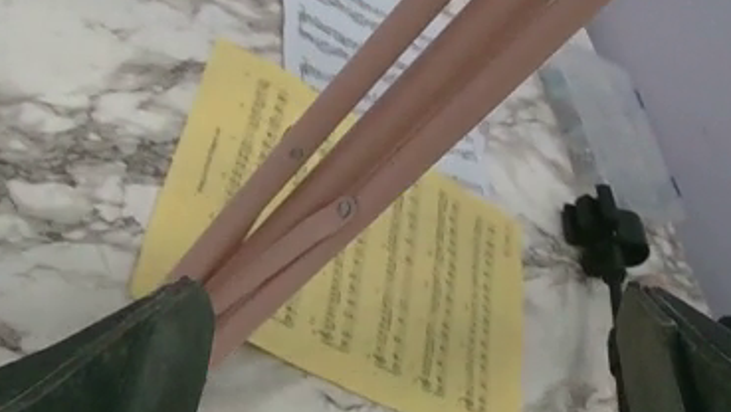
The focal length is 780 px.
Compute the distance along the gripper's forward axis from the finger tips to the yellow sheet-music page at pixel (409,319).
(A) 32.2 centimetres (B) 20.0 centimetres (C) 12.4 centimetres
(B)
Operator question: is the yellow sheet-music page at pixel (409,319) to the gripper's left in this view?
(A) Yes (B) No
(A)
